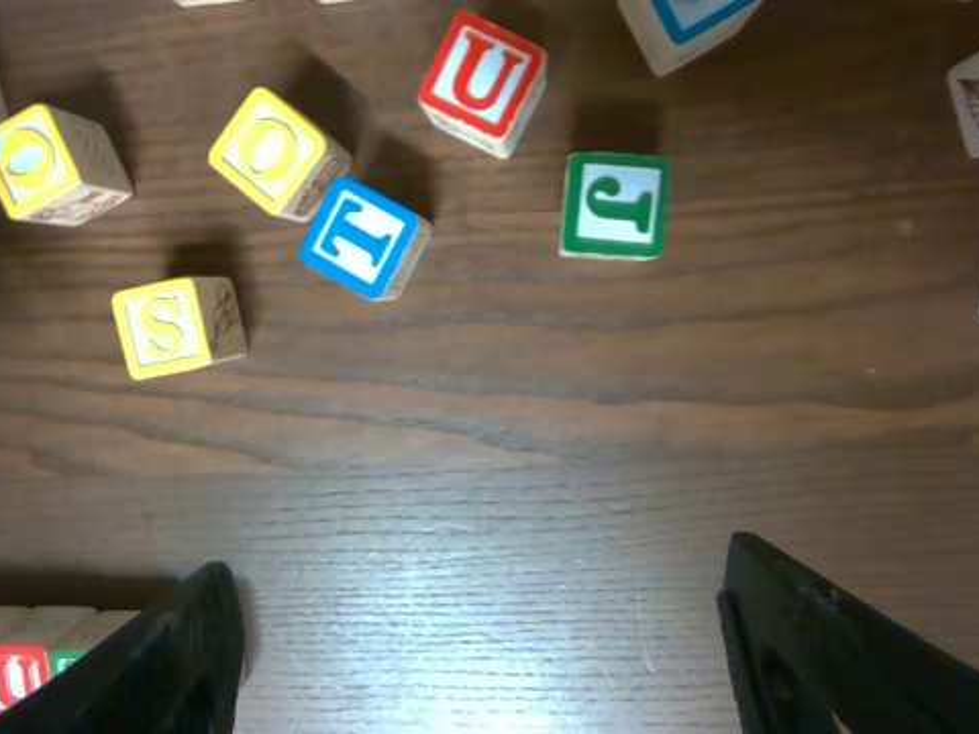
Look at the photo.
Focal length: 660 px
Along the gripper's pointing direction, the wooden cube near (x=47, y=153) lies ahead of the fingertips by 0.152 m.
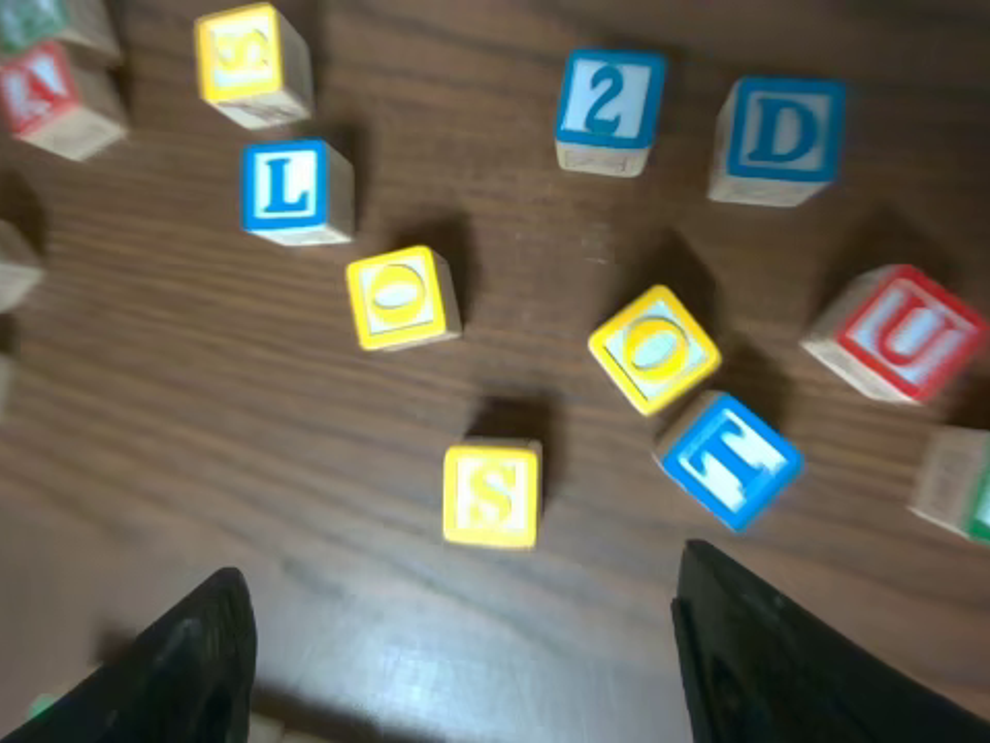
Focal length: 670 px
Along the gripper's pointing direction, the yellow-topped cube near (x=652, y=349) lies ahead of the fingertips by 0.117 m.
